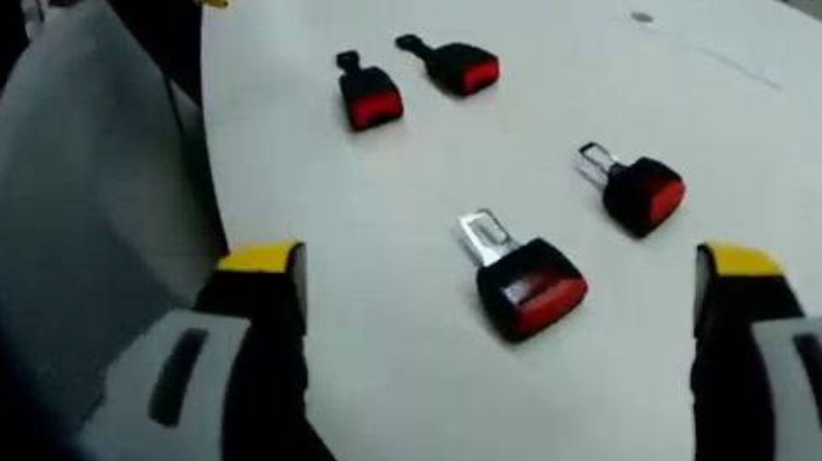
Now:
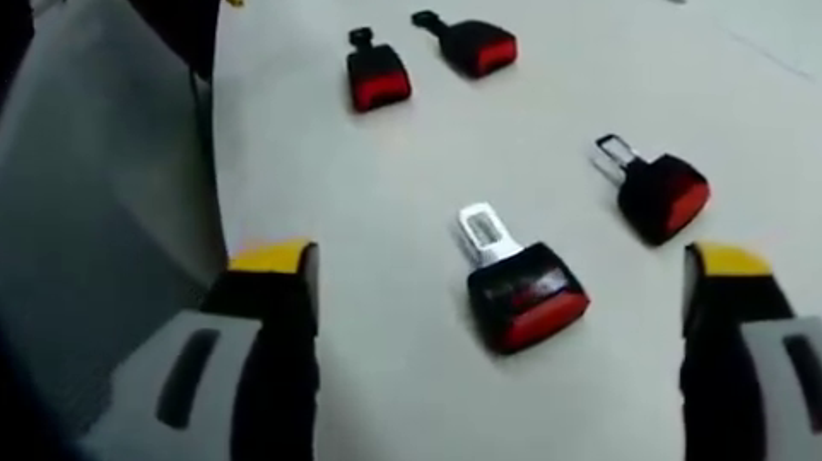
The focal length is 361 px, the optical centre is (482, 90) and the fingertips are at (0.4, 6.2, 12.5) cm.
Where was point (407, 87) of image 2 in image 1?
[400, 107]
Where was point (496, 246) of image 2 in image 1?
[497, 246]
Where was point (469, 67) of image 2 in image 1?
[455, 87]
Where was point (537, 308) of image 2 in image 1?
[542, 295]
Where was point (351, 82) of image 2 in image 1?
[345, 103]
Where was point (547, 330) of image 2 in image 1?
[553, 315]
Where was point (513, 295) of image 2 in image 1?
[519, 286]
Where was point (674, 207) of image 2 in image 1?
[653, 203]
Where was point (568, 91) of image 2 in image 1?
[548, 106]
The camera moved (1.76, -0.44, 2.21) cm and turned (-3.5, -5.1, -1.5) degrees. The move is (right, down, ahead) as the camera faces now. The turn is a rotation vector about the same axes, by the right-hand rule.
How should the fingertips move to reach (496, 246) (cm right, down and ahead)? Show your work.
Same point in image 1: (497, 246)
Lens distortion: small
Without the rotation = (497, 246) rotated by (3.5, 5.1, 1.5) degrees = (525, 222)
Shift in x = 525 - 496 = 29 px
Pixels from centre = 525 - 482 = 43 px
Depth = (focal length × move right - pixels from centre × move ahead) / shift = (361 × 1.76 - 43 × 2.21) / 29 = (635.36 - 95.03) / 29 = 540.33 / 29 = 18.6 cm
Right of the camera ≈ 0.7 cm
Down from the camera ≈ 8.6 cm
From the fingertips = (right, down, depth) - fingertips = (0.7, 8.6, 18.6) - (0.4, 6.2, 12.5) = (0.3, 2.4, 6.1) cm
Would closing now pinch that exact spot? no
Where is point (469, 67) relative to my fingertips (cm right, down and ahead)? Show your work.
Same point in image 1: (455, 87)
Lens distortion: small
Without the rotation = (455, 87) rotated by (3.5, 5.1, 1.5) degrees = (488, 65)
Shift in x = 488 - 469 = 19 px
Pixels from centre = 488 - 482 = 6 px
Depth = (focal length × move right - pixels from centre × move ahead) / shift = (361 × 1.76 - 6 × 2.21) / 19 = (635.36 - 13.26) / 19 = 622.1 / 19 = 32.7 cm
Right of the camera = (x - centre x) × depth / focal length = (469 - 482) × 32.7 / 361 = -1.2 cm
Down from the camera = (y - centre y) × depth / focal length = (67 - 90) × 32.7 / 361 = -2.1 cm
From the fingertips = (right, down, depth) - fingertips = (-1.2, -2.1, 32.7) - (0.4, 6.2, 12.5) = (-1.6, -8.3, 20.2) cm
Would closing now pinch that exact spot? no
